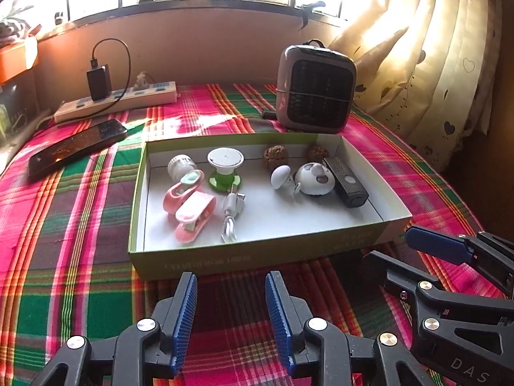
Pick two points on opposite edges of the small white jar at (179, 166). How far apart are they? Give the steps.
True size: about 2.6 cm
Edges: (169, 174), (191, 158)
Size in pixels = sqrt((191 - 169)^2 + (174 - 158)^2) = 27 px
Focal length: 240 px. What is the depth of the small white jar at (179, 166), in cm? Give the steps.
Distance from the camera = focal length * true size / size in pixels = 240 * 2.6 / 27 = 23.1 cm
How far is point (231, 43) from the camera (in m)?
0.47
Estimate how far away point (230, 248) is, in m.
0.15
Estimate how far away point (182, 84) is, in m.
0.52
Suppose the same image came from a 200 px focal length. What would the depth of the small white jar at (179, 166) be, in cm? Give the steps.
Distance from the camera = focal length * true size / size in pixels = 200 * 2.6 / 27 = 19.3 cm
